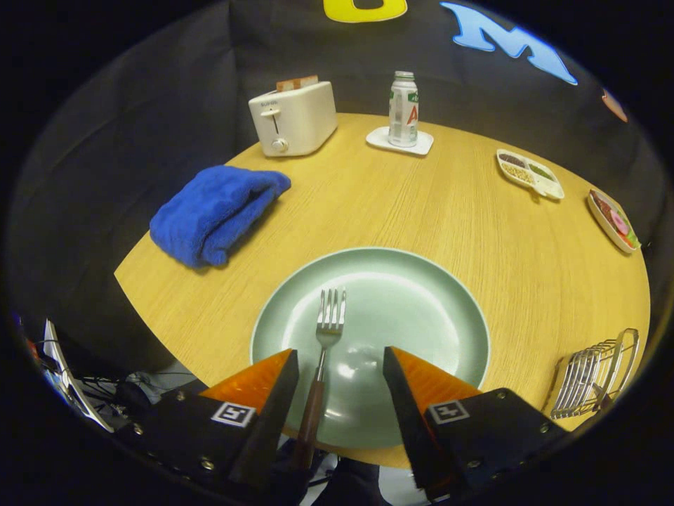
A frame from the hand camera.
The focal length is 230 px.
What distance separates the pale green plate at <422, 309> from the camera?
~192 millimeters
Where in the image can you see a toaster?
<293, 118>
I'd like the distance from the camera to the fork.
~170 millimeters
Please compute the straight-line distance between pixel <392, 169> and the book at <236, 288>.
no book in this image
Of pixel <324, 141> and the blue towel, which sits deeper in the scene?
pixel <324, 141>
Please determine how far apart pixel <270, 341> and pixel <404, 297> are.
~132 millimeters
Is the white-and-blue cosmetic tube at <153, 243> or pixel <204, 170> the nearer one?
not in the image
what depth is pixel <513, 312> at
~178 millimeters
